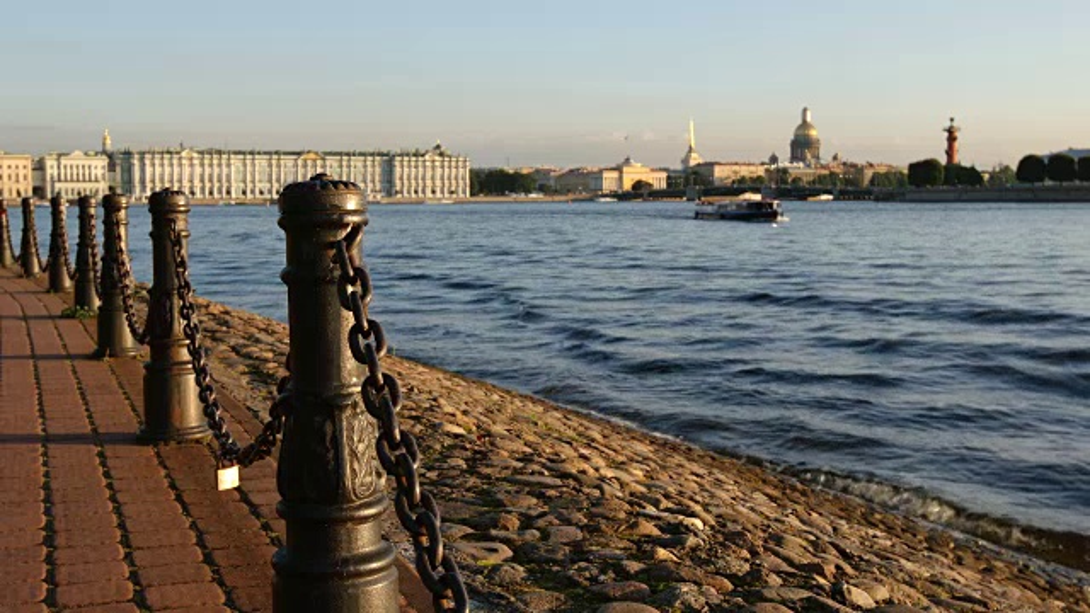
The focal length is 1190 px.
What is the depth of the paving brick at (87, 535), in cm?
365.6
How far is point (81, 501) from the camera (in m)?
4.016
